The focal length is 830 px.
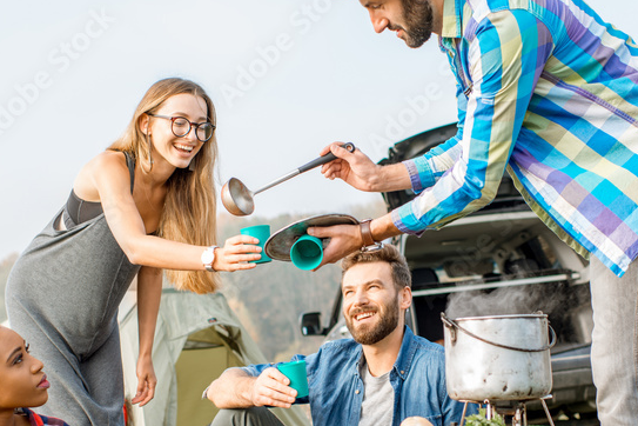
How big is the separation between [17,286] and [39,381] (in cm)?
74

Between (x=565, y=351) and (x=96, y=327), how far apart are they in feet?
12.8

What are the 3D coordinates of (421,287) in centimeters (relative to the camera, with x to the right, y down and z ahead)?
(85, 62, 691)

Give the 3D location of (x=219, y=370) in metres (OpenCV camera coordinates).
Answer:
(-0.83, 1.30, 6.86)

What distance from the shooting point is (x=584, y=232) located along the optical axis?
2.45 meters

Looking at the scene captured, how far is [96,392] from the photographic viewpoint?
11.2ft

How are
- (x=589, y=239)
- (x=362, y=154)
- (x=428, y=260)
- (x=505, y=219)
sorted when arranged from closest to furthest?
1. (x=589, y=239)
2. (x=362, y=154)
3. (x=505, y=219)
4. (x=428, y=260)

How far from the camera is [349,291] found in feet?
10.9

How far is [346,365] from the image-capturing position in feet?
10.8

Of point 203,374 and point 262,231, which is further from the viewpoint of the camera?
point 203,374

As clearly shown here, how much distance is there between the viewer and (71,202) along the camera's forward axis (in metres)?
3.38

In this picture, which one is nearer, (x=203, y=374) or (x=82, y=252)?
(x=82, y=252)

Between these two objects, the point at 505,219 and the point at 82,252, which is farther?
the point at 505,219

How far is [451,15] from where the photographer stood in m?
2.51

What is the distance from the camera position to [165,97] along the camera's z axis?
3.34 metres

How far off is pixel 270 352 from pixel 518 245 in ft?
37.3

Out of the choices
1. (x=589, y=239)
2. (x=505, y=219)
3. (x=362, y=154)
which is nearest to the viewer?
(x=589, y=239)

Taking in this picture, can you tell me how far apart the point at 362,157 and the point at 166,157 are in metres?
0.80

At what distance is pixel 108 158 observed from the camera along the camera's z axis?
3283 mm

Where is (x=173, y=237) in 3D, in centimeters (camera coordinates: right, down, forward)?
(-60, 10, 347)

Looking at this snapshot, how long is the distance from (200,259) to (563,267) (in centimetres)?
418

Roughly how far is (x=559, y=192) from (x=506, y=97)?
1.17ft

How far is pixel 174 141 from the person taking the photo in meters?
3.32
